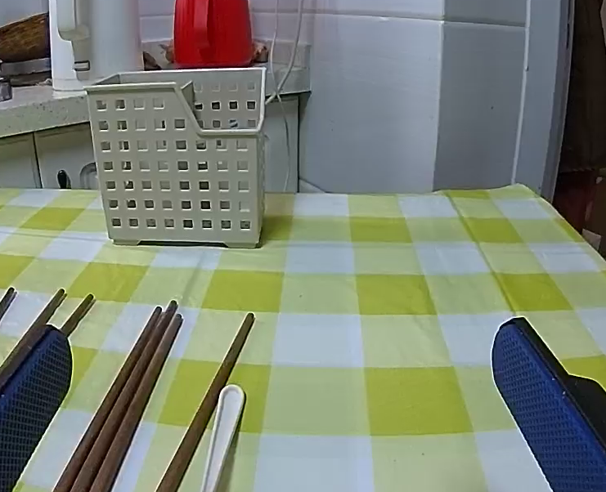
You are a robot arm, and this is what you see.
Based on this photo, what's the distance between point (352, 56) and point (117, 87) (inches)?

distance from point (352, 56) to point (117, 87) is roughly 16.9in

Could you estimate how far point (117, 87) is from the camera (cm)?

Relative to the camera, point (117, 87) sits at a depth of 36.8cm.

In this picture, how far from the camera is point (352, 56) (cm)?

In this image, the depth of point (352, 56) is roughly 70.3cm.

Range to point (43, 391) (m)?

Point (43, 391) sits 0.093m from the camera.

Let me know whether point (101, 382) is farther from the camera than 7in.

yes

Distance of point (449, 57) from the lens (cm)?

From where the picture was taken, point (449, 57) is about 57.5cm away.

